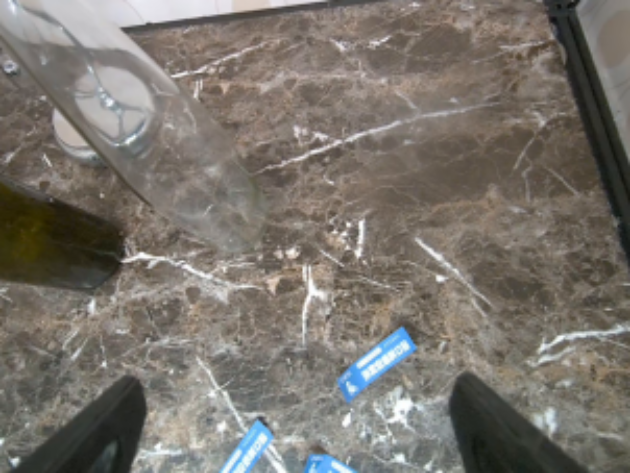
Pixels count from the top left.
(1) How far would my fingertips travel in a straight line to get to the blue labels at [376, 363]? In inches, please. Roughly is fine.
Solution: 8 inches
